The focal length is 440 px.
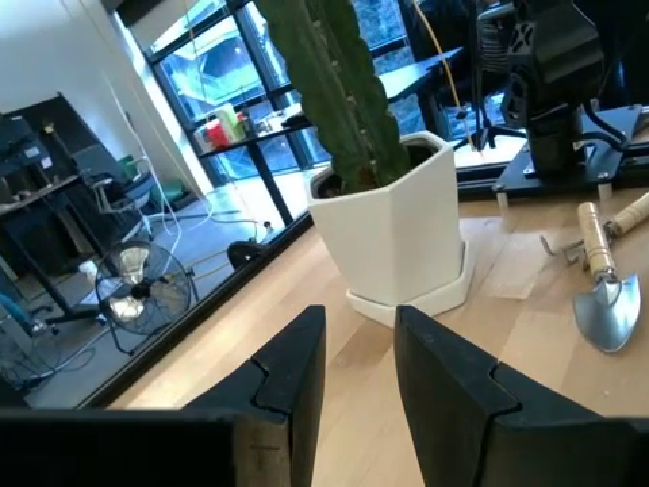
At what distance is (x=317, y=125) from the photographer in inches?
14.96

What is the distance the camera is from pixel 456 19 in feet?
7.906

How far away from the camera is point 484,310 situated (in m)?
0.381

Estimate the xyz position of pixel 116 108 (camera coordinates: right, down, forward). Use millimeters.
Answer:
(-2132, -1380, 4451)

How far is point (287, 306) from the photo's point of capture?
1.713ft

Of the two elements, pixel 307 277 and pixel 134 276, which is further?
pixel 134 276

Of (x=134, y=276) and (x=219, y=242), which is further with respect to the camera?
(x=219, y=242)

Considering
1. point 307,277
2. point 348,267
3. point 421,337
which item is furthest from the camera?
point 307,277

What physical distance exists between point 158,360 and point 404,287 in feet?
1.069

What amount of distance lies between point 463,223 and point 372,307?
18.6 centimetres

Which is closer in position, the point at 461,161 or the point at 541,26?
the point at 541,26

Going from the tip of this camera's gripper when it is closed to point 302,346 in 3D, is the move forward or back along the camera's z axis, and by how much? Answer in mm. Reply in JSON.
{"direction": "back", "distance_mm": 30}

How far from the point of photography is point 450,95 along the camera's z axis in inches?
92.13

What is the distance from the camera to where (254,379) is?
0.067 metres

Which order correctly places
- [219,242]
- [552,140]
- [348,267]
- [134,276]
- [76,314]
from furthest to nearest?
[219,242] > [76,314] > [134,276] > [552,140] > [348,267]

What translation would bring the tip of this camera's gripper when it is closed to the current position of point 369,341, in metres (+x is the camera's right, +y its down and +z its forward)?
(0.033, 0.071, 0.295)

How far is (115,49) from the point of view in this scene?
440.2cm

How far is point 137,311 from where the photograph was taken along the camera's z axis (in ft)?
8.253

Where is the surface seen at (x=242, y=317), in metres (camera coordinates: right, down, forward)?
(-0.102, 0.092, 0.541)

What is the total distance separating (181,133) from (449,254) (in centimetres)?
492.8

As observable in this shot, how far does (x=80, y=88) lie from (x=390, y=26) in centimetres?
303.0

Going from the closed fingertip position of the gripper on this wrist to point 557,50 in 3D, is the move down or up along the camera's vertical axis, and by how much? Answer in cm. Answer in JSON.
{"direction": "up", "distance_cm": 20.5}

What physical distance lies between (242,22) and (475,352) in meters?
4.402

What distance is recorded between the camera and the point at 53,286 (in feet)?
10.264

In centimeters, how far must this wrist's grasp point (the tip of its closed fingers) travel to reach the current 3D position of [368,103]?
27.8

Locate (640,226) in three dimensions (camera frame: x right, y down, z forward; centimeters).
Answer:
(28.3, -1.5, 39.4)

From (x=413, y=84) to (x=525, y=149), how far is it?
1.456m
